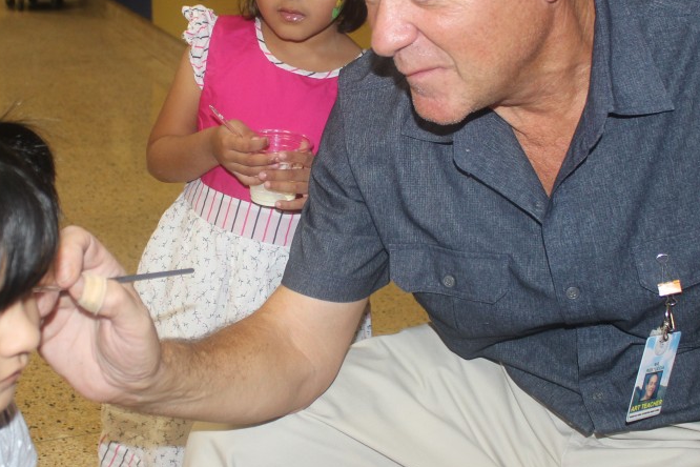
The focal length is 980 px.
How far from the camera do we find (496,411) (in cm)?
159

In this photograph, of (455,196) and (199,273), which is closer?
(455,196)

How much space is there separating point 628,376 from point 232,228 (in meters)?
0.83

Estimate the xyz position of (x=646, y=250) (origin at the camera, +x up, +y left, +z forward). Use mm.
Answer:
(-23, -417, 1422)

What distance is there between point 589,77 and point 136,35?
18.4 ft

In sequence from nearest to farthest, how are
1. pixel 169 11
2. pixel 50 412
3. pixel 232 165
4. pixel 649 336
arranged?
1. pixel 649 336
2. pixel 232 165
3. pixel 50 412
4. pixel 169 11

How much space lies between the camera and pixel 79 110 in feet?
16.2

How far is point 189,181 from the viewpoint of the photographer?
6.82ft

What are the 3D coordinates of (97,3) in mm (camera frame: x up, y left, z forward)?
(1861, 2047, 7694)

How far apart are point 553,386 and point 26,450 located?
793 mm

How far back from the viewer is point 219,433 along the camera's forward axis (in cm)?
148

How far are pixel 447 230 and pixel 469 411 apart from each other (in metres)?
0.31

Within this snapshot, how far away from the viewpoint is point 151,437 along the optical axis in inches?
78.1

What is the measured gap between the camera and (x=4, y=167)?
0.99 metres

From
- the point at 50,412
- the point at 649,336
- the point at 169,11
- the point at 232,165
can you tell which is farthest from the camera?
the point at 169,11

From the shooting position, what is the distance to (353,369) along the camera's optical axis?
162 centimetres

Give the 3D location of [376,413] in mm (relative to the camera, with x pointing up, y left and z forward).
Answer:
(-284, -41, 1569)

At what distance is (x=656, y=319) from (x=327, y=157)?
55 centimetres

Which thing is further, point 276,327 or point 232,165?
point 232,165

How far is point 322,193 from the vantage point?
1584 mm

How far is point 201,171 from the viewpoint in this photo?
6.54 feet

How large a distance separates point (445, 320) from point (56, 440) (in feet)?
4.00

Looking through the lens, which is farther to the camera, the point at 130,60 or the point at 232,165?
the point at 130,60
